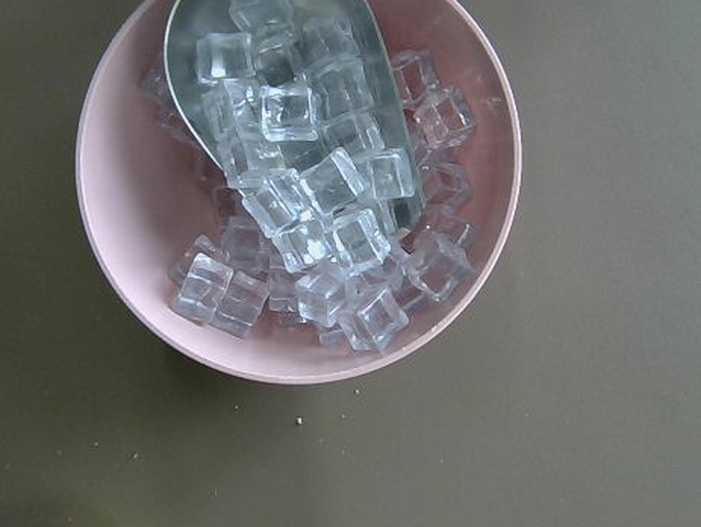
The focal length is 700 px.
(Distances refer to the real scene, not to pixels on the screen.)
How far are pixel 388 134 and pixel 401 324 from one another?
0.288ft

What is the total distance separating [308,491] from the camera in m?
0.399

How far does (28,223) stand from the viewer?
1.366 feet

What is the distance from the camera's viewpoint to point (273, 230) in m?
0.319

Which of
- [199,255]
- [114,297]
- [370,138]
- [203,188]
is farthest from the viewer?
[114,297]

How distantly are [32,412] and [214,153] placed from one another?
0.676ft

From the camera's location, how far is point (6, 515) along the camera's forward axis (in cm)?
41.0

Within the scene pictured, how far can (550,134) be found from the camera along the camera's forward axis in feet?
1.302

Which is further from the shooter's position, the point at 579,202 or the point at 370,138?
the point at 579,202

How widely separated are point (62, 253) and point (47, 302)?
0.098ft

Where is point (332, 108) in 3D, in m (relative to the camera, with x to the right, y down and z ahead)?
(-0.008, -0.070, 0.317)

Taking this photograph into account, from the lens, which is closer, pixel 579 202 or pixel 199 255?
pixel 199 255

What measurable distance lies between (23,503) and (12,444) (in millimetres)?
35

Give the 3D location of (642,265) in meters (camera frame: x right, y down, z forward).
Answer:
(0.163, 0.001, 0.390)

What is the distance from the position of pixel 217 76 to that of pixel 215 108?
14 mm

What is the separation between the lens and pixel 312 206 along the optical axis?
1.031ft

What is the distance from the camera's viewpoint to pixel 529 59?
1.311 ft

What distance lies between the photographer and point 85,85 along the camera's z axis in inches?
16.44

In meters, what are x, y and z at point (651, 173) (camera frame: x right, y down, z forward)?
(0.169, -0.051, 0.392)

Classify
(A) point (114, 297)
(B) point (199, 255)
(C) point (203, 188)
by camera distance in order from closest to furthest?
(B) point (199, 255)
(C) point (203, 188)
(A) point (114, 297)

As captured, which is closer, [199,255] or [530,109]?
[199,255]

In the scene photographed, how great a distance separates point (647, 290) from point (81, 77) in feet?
1.149

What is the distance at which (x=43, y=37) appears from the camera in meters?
0.420
